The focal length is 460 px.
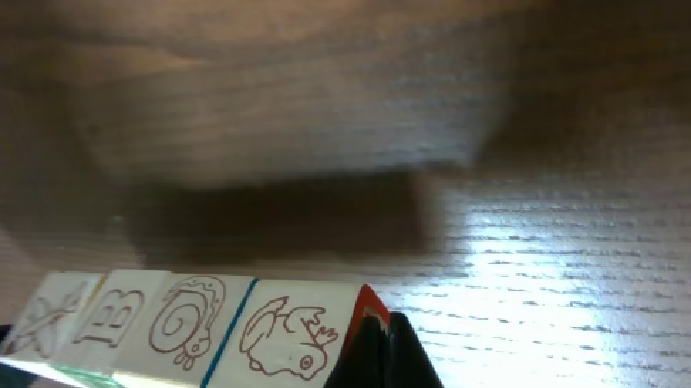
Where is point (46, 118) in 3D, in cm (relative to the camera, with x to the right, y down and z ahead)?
(-11.8, -3.0, 18.8)

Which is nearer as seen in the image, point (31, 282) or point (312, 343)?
point (312, 343)

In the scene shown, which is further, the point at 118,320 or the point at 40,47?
the point at 40,47

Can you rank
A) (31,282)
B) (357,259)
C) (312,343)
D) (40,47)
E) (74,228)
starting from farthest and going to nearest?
(31,282), (74,228), (40,47), (357,259), (312,343)

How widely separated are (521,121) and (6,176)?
0.217 meters

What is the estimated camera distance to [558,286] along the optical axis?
4.67 inches

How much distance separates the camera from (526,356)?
0.128m

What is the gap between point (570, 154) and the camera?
108 millimetres

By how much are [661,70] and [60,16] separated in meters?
0.190

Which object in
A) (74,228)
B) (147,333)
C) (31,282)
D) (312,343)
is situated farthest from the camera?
(31,282)

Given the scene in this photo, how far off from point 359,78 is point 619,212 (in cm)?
7.4

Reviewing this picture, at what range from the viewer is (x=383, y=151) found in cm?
12.9

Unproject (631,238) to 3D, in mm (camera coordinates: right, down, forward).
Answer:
(69, 11, 107)

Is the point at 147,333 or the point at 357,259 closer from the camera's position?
the point at 147,333

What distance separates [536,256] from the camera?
11.9cm

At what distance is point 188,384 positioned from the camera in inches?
4.15

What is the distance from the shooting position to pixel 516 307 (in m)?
0.125

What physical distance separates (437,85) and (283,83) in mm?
46

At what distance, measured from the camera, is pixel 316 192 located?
143 mm

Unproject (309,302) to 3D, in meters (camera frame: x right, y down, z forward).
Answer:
(-0.008, 0.024, 0.105)

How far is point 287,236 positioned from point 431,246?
0.158ft

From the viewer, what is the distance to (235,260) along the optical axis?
0.543 ft

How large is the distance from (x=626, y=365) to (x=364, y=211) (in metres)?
0.081
